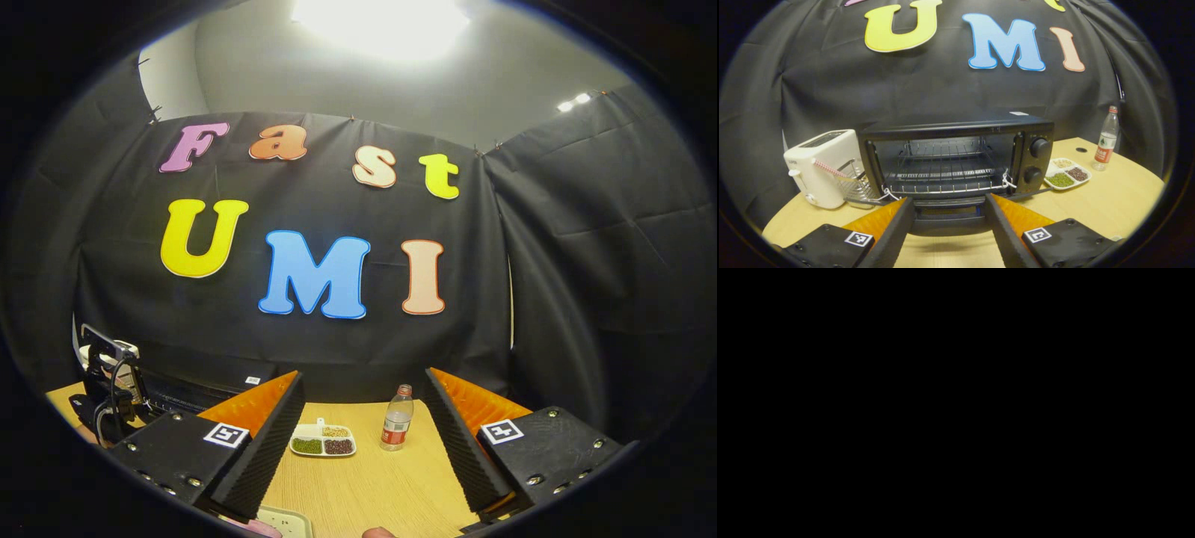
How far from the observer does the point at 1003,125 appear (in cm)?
24.4

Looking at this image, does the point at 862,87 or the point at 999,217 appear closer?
the point at 999,217

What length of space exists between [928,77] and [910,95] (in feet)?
0.34

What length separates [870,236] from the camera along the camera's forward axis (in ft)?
0.20

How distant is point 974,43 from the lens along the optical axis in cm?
50.5

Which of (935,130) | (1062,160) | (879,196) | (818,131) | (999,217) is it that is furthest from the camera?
(818,131)

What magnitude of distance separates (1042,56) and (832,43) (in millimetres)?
954

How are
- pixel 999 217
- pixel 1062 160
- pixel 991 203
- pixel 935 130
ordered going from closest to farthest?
pixel 999 217 → pixel 991 203 → pixel 935 130 → pixel 1062 160

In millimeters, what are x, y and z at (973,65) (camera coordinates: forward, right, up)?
(529, 66, 290)

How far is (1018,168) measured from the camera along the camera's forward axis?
276mm

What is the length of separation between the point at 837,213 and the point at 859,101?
44.7 centimetres

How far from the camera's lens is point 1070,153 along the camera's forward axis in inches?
19.54

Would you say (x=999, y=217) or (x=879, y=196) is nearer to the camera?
(x=999, y=217)

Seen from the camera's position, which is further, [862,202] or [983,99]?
[983,99]

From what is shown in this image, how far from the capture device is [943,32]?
0.48 m

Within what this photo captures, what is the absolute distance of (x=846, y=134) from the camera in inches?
13.49

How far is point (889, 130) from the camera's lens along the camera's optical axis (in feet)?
0.76

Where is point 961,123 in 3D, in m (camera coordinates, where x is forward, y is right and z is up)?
(0.249, 0.008, 0.019)

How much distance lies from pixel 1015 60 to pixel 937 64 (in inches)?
12.85

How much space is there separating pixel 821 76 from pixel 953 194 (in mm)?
709

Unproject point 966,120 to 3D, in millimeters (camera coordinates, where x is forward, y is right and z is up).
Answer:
(269, 17, 26)

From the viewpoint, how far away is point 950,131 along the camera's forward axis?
0.777ft

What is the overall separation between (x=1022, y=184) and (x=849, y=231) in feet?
0.99
